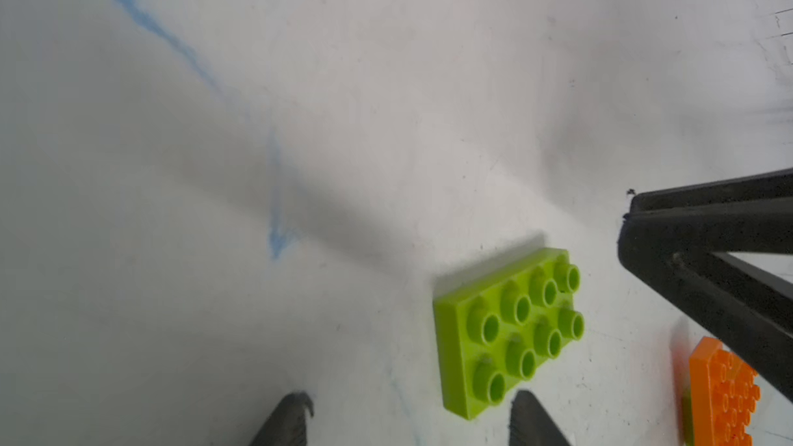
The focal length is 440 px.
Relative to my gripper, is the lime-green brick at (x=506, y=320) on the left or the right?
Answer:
right
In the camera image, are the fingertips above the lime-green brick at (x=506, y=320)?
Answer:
no
